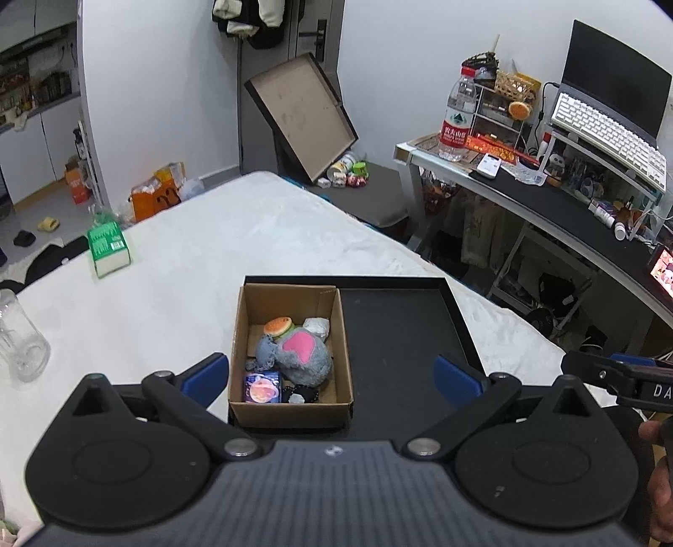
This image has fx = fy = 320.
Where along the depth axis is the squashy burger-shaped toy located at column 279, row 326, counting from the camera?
45 cm.
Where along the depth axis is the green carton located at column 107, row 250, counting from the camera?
55 cm.
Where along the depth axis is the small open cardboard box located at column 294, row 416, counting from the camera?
34 cm.
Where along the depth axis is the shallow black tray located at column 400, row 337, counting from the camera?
51 cm.
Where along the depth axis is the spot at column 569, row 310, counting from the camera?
73 cm.
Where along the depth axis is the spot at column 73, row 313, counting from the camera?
48 cm.
